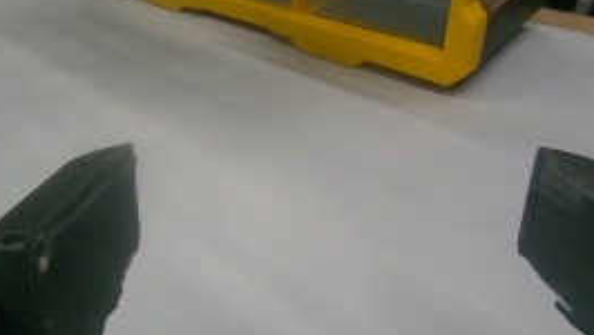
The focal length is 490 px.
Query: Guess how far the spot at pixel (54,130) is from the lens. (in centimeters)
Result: 28.1 cm
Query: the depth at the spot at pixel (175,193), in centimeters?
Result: 23.6 cm
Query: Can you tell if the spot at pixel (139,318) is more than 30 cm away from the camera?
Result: no
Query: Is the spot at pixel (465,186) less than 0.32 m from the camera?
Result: yes
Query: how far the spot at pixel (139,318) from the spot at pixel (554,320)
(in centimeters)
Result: 15.0 cm
